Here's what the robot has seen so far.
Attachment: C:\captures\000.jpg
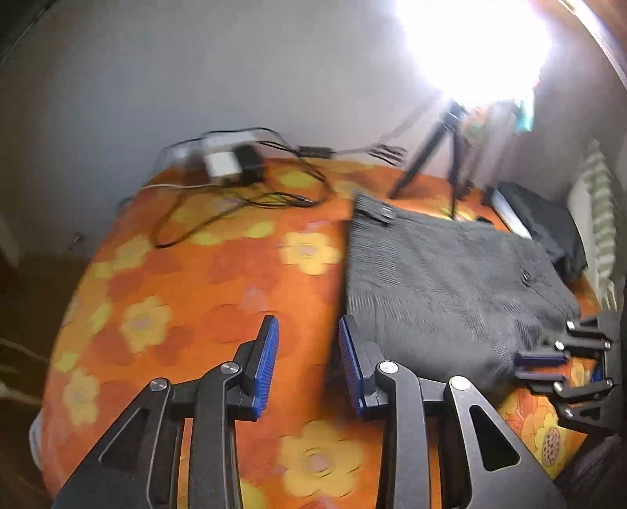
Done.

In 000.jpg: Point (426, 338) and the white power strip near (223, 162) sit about 36.3 cm from each other.
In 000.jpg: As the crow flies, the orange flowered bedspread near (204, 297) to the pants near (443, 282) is 25.4 cm.
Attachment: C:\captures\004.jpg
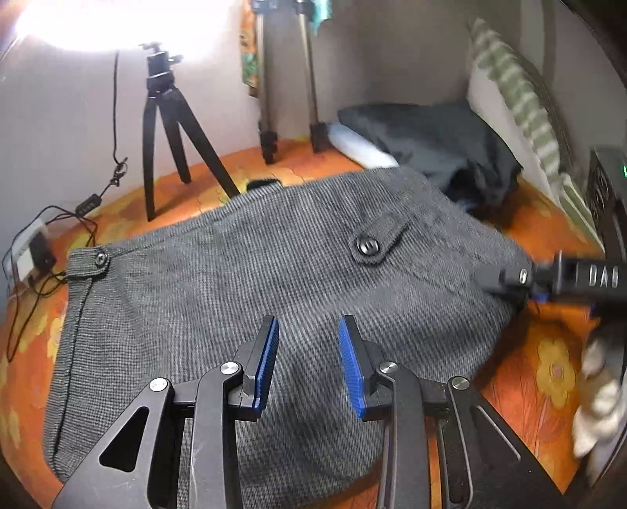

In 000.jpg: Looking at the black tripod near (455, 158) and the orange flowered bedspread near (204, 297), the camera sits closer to the orange flowered bedspread.
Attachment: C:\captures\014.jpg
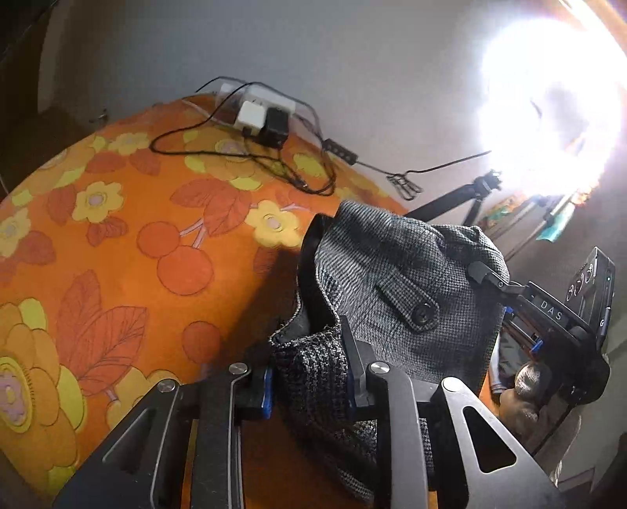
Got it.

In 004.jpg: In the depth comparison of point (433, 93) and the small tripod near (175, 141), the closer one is the small tripod near (175, 141).
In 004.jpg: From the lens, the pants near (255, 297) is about 16.4 cm away.
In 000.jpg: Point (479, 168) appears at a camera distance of 44.3 cm.
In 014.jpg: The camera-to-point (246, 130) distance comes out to 32.6 cm.
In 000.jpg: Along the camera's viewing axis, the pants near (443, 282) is 23.7 cm out.
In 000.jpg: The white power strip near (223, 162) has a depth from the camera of 34.4 cm.
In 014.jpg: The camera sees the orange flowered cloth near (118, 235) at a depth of 16.2 cm.
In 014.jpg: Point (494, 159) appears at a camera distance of 32.4 cm.
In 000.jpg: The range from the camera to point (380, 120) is 38.9 cm.
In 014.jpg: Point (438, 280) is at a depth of 19.5 cm.
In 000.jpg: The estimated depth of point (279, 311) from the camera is 22.1 cm.
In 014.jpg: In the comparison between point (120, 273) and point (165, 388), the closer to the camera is point (165, 388).
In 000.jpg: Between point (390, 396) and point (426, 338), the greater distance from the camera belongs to point (426, 338).
